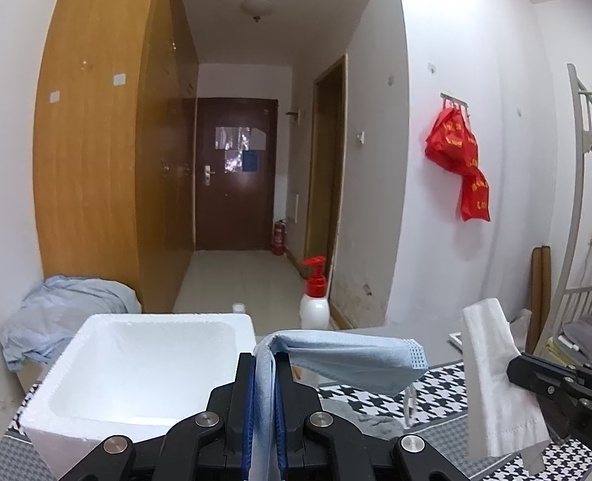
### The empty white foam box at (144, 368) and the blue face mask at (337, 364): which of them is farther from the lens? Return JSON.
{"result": "empty white foam box"}

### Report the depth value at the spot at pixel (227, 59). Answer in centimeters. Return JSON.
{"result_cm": 326.2}

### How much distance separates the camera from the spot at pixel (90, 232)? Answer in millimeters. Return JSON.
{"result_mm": 1186}

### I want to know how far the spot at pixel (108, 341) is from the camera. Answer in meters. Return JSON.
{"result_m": 0.252}

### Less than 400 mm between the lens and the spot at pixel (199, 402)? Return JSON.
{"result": true}

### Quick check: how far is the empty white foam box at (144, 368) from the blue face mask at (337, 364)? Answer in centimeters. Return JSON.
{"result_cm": 25.1}

